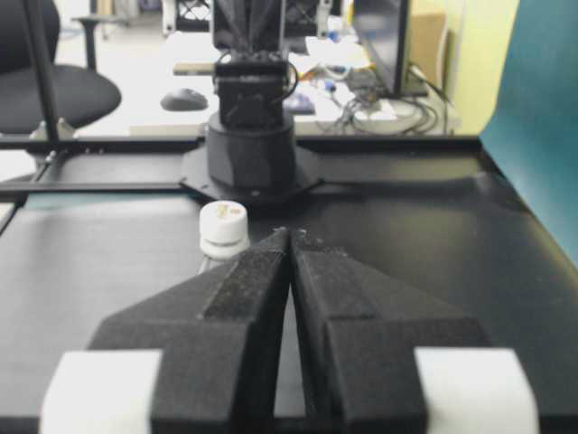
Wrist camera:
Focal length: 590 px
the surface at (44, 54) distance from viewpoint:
92.8 centimetres
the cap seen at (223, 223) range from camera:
37.9 centimetres
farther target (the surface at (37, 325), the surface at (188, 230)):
the surface at (188, 230)
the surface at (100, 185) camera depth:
86.3 centimetres
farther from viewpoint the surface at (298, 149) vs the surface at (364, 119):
the surface at (364, 119)
